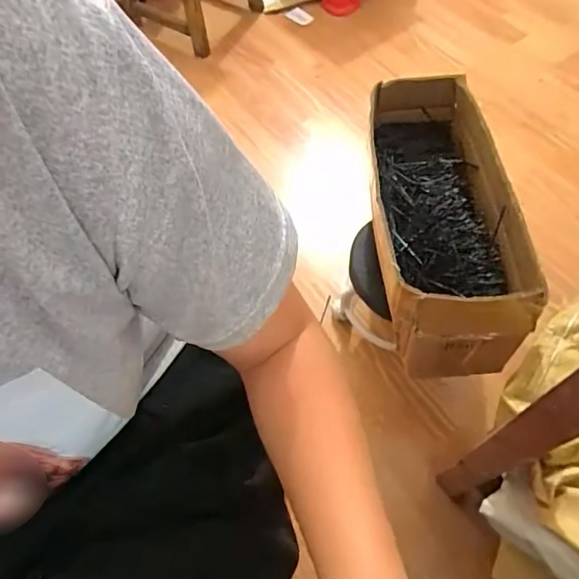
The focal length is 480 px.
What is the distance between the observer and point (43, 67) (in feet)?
0.469

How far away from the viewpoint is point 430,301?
0.637 metres

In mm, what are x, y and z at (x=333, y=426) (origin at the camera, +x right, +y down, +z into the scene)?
(27, 84, 293)

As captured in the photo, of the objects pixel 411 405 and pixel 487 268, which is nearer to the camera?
pixel 487 268

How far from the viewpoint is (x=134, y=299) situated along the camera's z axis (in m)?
0.233

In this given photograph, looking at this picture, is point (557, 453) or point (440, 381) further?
point (440, 381)

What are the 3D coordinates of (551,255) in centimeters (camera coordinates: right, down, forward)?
(65.4, -8.5, 119.0)

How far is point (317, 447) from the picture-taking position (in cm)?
28.7

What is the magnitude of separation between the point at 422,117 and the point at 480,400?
60.2 centimetres

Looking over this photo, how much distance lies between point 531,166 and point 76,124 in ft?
4.767

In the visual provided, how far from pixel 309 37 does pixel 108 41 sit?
1.917m

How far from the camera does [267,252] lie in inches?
10.67

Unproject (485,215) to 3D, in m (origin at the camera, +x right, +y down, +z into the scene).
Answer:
(0.326, -0.122, 0.791)

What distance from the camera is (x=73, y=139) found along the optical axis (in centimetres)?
15.6

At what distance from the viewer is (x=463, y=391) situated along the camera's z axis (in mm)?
1045

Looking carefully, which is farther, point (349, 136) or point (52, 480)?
point (349, 136)

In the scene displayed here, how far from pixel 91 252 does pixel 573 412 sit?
0.413 metres

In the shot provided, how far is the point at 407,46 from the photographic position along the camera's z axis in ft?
5.336

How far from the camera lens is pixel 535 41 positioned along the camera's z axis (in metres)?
1.583

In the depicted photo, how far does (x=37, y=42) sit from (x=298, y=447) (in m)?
0.240

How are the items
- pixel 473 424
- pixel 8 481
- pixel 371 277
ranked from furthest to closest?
pixel 473 424
pixel 371 277
pixel 8 481

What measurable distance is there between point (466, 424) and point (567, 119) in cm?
93.9

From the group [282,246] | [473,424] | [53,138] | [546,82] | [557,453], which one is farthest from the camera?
[546,82]
